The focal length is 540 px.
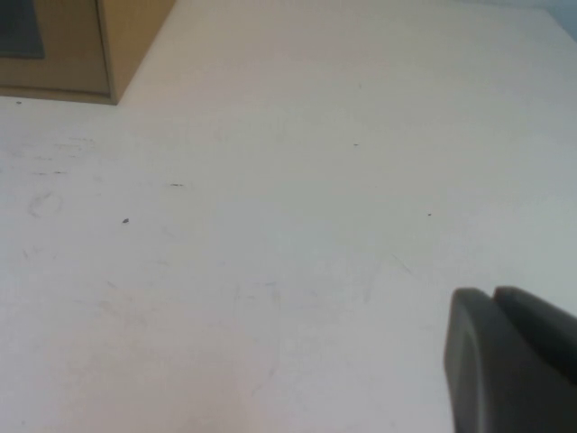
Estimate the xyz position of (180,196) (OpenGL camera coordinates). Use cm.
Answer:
(-6.6, 1.7, -35.7)

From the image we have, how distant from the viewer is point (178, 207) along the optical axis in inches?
13.74

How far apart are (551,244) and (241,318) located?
201mm

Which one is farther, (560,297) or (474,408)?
(560,297)

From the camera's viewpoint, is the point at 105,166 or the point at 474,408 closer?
the point at 474,408

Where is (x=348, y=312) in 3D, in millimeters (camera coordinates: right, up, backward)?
(36, -48, -289)

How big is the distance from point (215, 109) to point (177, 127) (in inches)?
1.65

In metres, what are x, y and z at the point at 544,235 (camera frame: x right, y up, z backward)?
(0.167, -0.008, -0.347)

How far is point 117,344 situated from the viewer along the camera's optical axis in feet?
0.873

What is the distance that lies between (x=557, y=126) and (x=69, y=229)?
389 millimetres

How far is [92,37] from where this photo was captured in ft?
1.315

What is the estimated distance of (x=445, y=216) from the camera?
35.6 cm

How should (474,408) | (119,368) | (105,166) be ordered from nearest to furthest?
(474,408), (119,368), (105,166)

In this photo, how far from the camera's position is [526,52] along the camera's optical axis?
576 mm

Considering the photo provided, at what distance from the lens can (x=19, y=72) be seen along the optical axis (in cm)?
42.9

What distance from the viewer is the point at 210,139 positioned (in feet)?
1.351

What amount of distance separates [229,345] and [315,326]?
0.046 metres

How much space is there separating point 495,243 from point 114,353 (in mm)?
231

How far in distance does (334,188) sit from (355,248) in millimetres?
61

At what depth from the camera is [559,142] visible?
17.22 inches

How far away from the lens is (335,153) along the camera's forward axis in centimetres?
40.7

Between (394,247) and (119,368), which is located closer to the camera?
(119,368)

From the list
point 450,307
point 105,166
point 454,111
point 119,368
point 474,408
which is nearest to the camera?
point 474,408
